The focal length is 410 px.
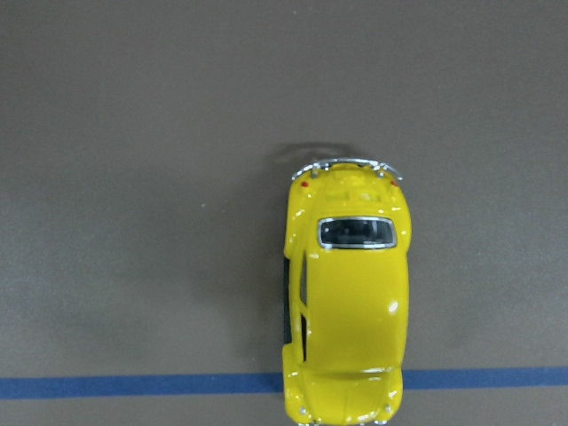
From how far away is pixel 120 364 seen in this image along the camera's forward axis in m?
0.18

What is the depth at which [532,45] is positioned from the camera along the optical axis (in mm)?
171

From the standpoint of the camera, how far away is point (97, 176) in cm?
17.0

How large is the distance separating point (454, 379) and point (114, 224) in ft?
0.56

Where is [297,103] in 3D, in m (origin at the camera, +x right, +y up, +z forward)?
(0.006, 0.045, 0.170)

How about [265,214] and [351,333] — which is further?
[265,214]

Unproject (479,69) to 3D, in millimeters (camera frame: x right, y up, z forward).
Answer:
(82, 60, 171)

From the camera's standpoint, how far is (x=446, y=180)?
17.8 cm

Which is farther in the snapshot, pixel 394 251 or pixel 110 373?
pixel 110 373

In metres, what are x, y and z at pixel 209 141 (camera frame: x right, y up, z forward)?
(-0.031, 0.029, 0.170)

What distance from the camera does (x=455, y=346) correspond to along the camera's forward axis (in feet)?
0.63

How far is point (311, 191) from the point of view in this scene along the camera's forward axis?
153mm

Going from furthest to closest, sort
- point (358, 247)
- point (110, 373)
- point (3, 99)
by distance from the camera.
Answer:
point (110, 373) → point (3, 99) → point (358, 247)

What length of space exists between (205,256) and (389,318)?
0.08 meters

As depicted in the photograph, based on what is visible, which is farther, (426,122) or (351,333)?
(426,122)

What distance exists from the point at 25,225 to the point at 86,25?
86 mm

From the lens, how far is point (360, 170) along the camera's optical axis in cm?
15.9

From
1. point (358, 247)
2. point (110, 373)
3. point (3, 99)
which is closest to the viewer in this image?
point (358, 247)

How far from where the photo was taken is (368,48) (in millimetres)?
168

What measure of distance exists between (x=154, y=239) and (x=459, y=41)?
0.15 meters

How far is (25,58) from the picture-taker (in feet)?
0.53

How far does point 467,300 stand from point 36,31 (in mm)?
215
